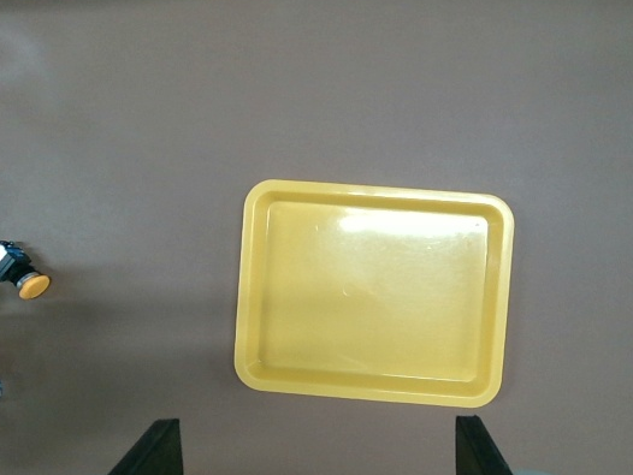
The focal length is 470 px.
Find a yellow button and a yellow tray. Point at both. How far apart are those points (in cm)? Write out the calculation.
Yellow button: pixel (35, 286), depth ≈ 59.1 cm
Yellow tray: pixel (374, 289), depth ≈ 59.8 cm
Offset across the image ≈ 43.5 cm
Depth offset = 59.8 - 59.1 = 0.7 cm
Total distance = sqrt(offset across the image^2 + depth offset^2) = sqrt(43.5^2 + 0.7^2) = 43.5 cm
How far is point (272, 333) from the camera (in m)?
0.606
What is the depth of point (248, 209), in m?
0.579
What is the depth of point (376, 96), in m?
0.593
